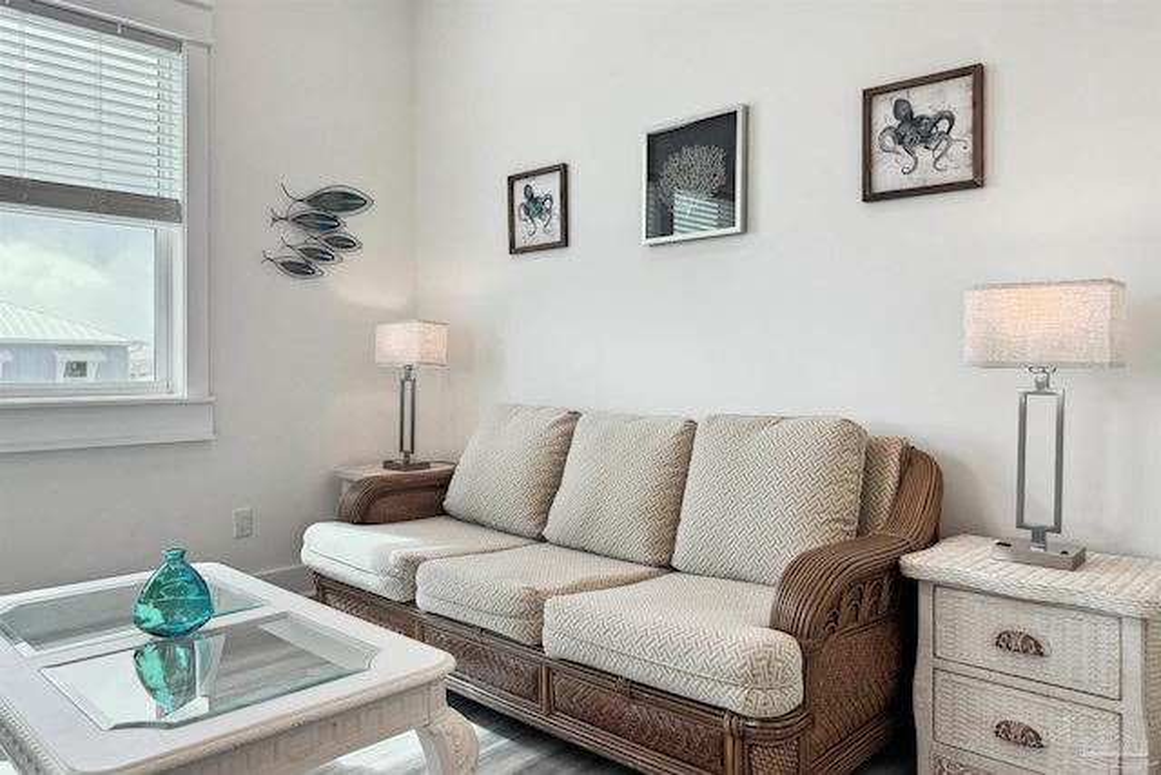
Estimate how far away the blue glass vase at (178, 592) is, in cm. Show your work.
Edge pixels: (173, 547), (173, 637)
Real size ≈ 20.1 cm
Apparent size = 637 - 547 = 90 px
Focal length ≈ 820 px
Depth = focal length · real size / apparent size = 820 · 20.1 / 90 = 183.1 cm
